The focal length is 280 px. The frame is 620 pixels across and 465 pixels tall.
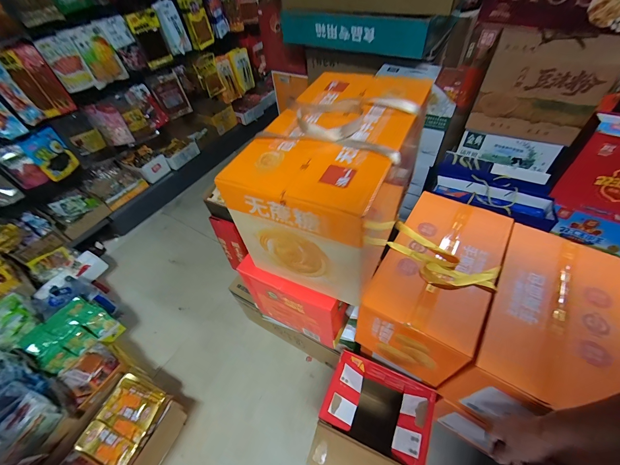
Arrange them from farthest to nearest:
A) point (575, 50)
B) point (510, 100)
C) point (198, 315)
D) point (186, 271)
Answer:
1. point (186, 271)
2. point (198, 315)
3. point (510, 100)
4. point (575, 50)

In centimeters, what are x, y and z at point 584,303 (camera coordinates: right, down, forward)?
(56.4, 14.6, 57.8)

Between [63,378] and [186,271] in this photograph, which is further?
[186,271]

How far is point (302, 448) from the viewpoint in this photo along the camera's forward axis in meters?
1.059

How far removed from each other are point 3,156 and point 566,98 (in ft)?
7.374

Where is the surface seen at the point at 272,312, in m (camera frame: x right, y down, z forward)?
(-0.100, 0.211, 0.741)

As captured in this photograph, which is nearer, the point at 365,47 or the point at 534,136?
the point at 534,136

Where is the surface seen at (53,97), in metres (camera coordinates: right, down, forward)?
(-1.288, -0.680, 1.410)

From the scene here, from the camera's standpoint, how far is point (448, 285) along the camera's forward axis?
2.029 ft

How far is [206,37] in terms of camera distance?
202.3 centimetres

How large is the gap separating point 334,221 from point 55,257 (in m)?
1.819

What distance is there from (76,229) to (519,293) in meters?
2.073

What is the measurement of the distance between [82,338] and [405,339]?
1245 mm

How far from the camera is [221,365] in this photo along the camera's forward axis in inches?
49.45

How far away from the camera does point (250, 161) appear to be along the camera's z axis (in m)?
0.448

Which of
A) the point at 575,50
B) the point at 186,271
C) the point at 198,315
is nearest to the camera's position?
the point at 575,50

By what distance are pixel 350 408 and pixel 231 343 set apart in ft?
2.345

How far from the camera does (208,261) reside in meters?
1.691

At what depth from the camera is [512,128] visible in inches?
35.45

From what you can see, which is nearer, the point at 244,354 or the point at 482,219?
the point at 482,219

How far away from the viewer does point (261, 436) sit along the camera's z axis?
1092mm

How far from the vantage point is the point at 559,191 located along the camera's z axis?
92.6 centimetres

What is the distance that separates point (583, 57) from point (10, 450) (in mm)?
2000
